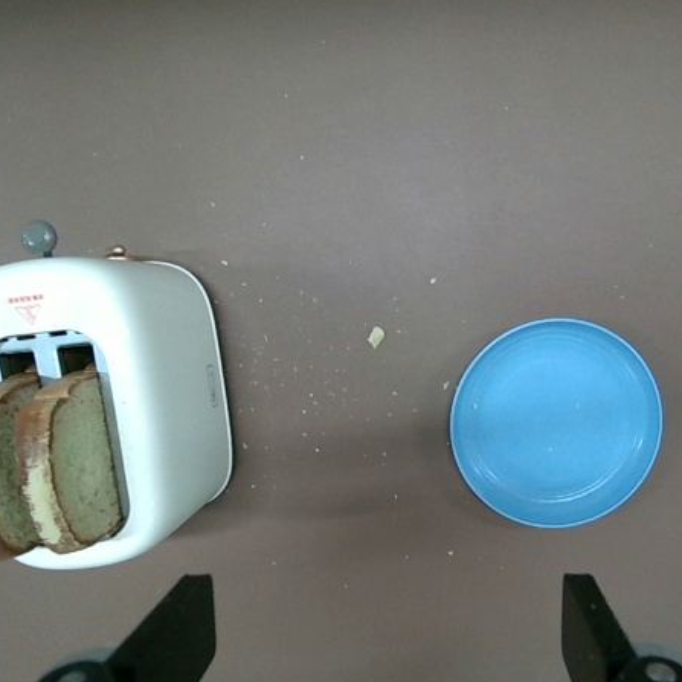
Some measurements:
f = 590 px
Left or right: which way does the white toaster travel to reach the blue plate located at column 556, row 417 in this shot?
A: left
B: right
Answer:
B
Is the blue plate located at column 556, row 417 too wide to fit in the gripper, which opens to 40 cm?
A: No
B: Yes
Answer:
A
